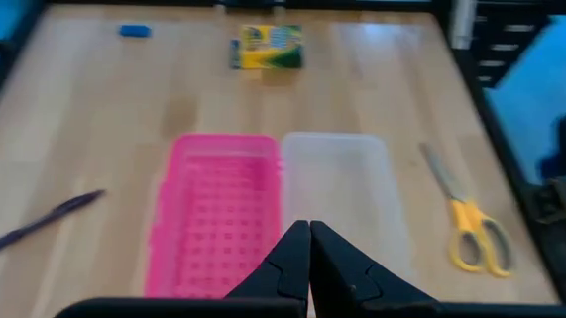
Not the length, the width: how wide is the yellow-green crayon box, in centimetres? 9.7 cm
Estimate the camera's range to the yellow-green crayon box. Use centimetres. 49.9 cm
